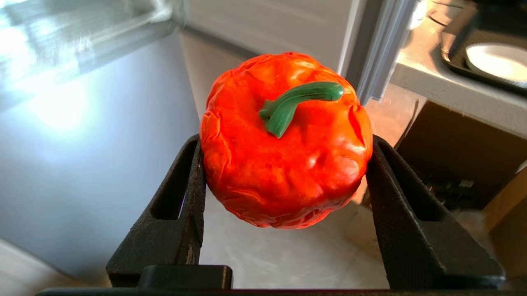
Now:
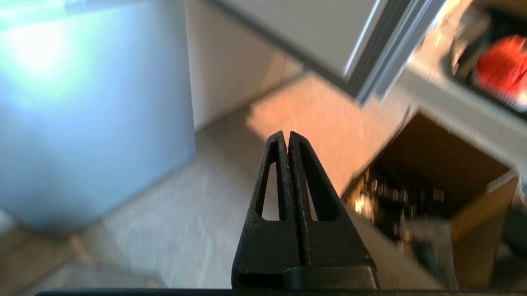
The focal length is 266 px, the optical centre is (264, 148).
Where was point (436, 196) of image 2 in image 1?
[463, 185]
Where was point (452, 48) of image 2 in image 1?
[440, 40]
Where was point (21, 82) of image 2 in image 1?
[47, 140]
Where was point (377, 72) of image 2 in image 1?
[369, 76]
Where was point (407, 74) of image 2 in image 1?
[401, 70]
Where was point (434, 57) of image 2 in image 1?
[424, 50]
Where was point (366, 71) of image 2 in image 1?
[358, 77]
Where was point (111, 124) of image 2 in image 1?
[130, 165]
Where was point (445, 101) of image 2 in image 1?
[444, 91]
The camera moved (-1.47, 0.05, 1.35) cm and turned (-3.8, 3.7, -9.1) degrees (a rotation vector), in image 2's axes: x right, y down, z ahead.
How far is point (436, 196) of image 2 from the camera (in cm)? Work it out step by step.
In image 1: (463, 185)
Lens distortion: small
With the camera's turn undone = (463, 185) rotated by (3.8, -3.7, 9.1) degrees = (429, 194)
Disparity in x = 429 - 436 = -7 px, too small to triangulate
Depth ≈ 113.5 cm
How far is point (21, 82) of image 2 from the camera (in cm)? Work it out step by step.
In image 1: (47, 140)
Lens distortion: small
With the camera's turn undone = (47, 140) rotated by (3.8, -3.7, 9.1) degrees = (20, 83)
Disparity in x = 20 - 21 = -1 px, too small to triangulate
Depth ≈ 55.5 cm
